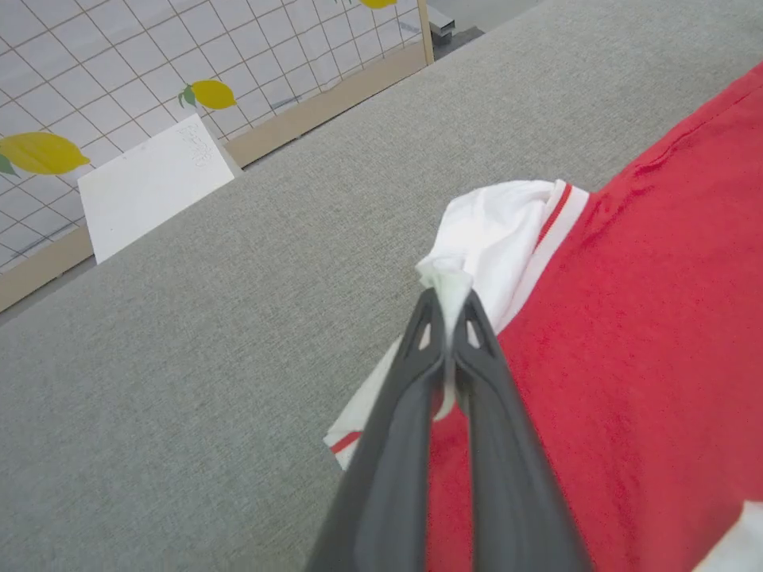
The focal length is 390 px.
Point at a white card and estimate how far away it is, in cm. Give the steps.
Location: (155, 182)
Opposite edges: (86, 223), (215, 141)
Apparent span = sqrt((215 - 86)^2 + (223 - 141)^2) = 153 px
Physical span ≈ 22.3 cm
Distance from the camera = focal length * physical span / apparent span = 390 * 22.3 / 153 = 56.8 cm
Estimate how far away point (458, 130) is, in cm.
25.0
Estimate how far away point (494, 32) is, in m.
0.320
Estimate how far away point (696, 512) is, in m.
0.137
